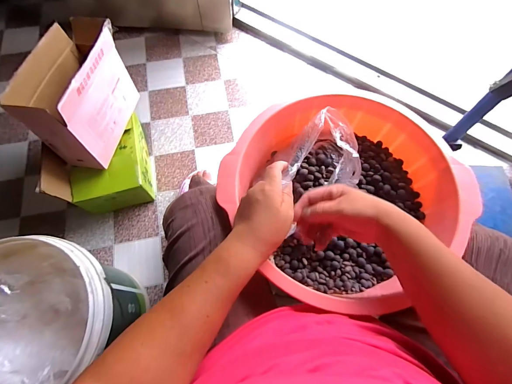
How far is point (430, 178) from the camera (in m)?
0.429
